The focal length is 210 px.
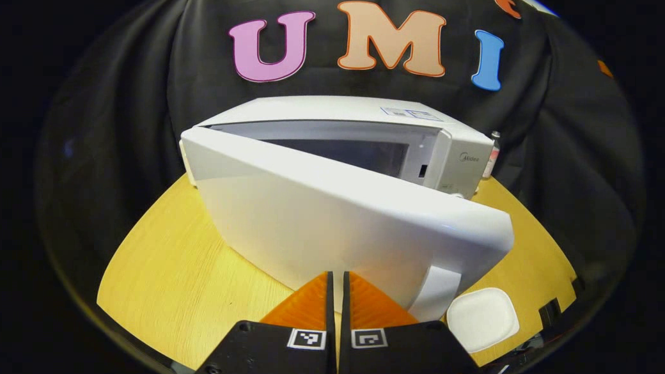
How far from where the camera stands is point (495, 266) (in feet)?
0.93

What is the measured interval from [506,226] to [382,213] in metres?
0.07

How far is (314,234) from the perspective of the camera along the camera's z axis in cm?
14.7

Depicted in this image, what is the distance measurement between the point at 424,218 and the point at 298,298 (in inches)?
3.43

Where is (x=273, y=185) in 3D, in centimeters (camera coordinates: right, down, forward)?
(-4.2, -0.2, 14.1)

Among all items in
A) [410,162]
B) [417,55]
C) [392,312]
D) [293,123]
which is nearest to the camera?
[392,312]

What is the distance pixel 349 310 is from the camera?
9.2 cm

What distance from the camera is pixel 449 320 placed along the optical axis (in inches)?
8.13

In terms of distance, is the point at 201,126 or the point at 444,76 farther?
the point at 444,76

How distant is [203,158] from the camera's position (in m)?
0.19

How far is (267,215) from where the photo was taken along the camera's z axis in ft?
0.56

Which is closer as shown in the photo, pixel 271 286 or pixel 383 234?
pixel 383 234

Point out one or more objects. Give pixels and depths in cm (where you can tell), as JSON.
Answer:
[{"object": "small bottle", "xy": [493, 153]}, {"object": "pale handle strip", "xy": [436, 292], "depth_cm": 9.5}, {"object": "white dish", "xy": [482, 317]}, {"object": "table", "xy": [186, 273], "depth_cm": 27.0}, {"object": "microwave", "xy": [442, 151], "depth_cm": 22.4}]

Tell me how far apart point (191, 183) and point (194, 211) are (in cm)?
14.2

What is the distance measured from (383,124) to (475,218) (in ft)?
0.57

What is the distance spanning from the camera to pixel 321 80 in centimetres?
55.9

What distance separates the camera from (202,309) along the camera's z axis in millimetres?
216

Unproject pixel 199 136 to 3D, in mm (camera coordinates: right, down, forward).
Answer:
(-153, -65, 191)
